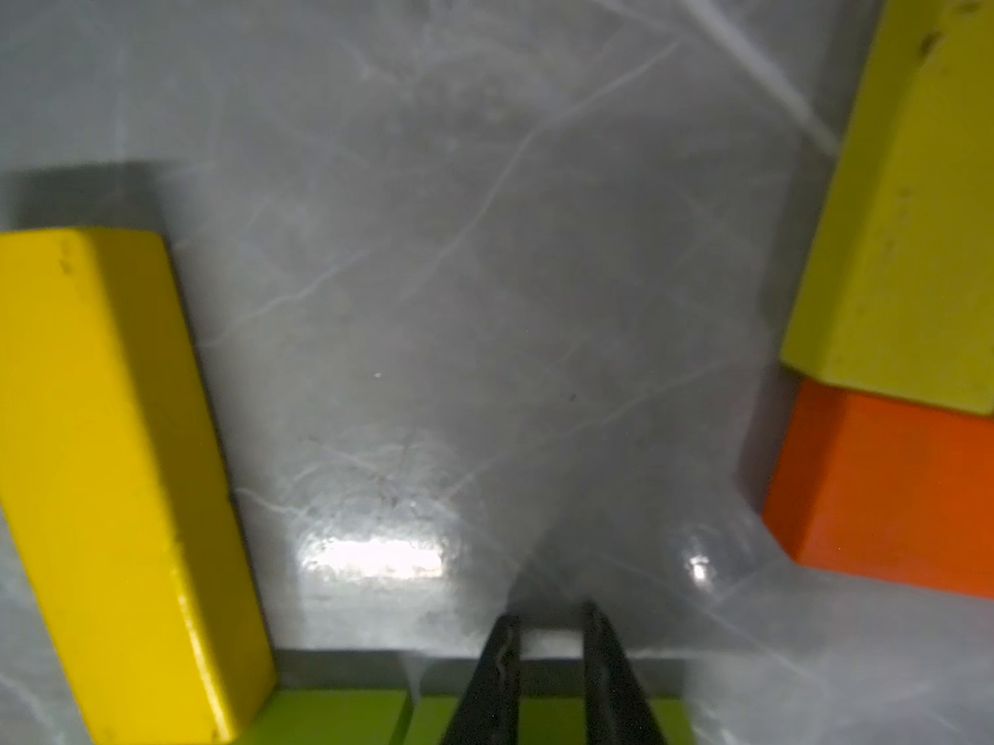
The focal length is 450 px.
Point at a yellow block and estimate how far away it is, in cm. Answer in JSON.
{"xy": [52, 309], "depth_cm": 6.9}
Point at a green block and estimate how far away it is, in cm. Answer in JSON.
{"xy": [321, 742], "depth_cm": 9.1}
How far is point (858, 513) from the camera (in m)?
0.075
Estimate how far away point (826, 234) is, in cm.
7.4
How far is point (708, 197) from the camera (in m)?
0.077
